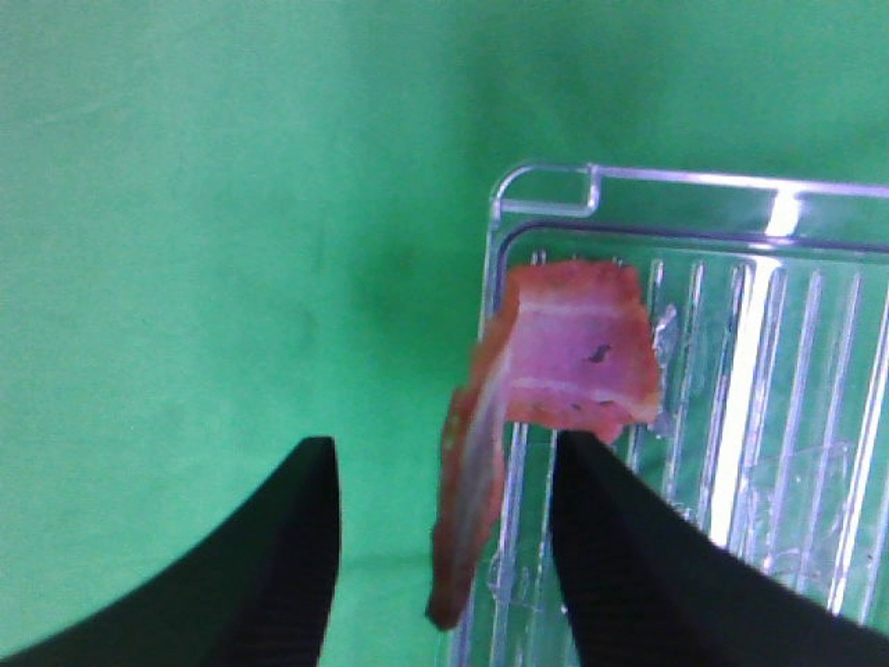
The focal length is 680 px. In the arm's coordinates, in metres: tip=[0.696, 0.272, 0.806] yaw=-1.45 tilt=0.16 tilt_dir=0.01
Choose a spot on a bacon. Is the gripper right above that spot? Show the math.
Bacon: at (563, 360)
Where the gripper would land: (441, 483)
Gap right in the picture ≈ 0.036 m
Gap up in the picture ≈ 0.002 m
Picture right, in the arm's axes = (cos(yaw), sin(yaw)) = (cos(-1.45), sin(-1.45)) = (0.121, -0.993)
Picture up, in the arm's axes = (-sin(yaw), cos(yaw)) = (0.993, 0.121)
Move = gap right × picture right + gap up × picture up = 0.036 × (0.121, -0.993) + 0.002 × (0.993, 0.121) = (0.006, -0.036) m
Goal = tip + move = (0.696, 0.272) + (0.006, -0.036) = (0.702, 0.236) m
Distance to move = √(0.006² + (-0.036)²) = 0.036 m
Lined up (within 0.02 m)? 0.036 ≥ 0.02, so no
